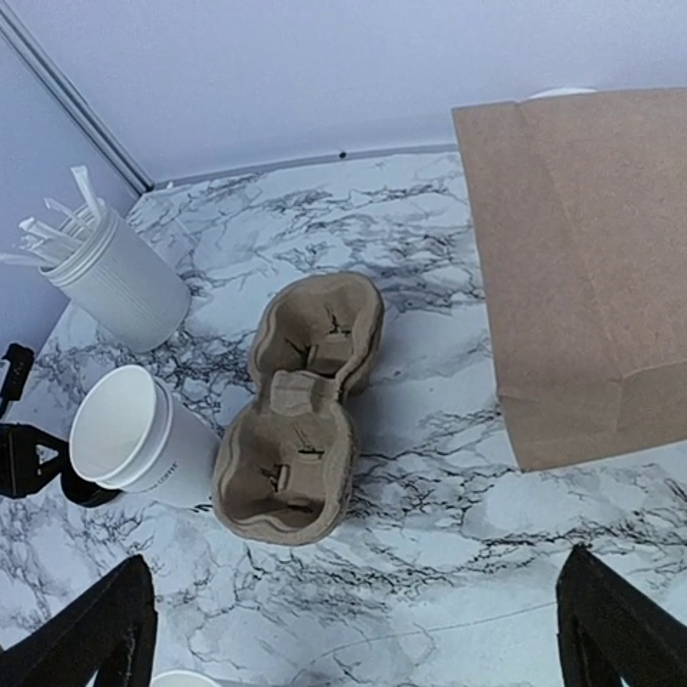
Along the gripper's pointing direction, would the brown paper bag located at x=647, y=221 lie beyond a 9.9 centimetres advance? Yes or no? Yes
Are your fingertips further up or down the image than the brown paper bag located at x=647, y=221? Down
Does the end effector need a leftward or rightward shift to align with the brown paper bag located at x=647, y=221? Right
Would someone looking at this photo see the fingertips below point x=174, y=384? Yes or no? Yes
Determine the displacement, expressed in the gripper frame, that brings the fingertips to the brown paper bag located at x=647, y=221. Right 16.4 centimetres, up 4.3 centimetres, forward 17.8 centimetres
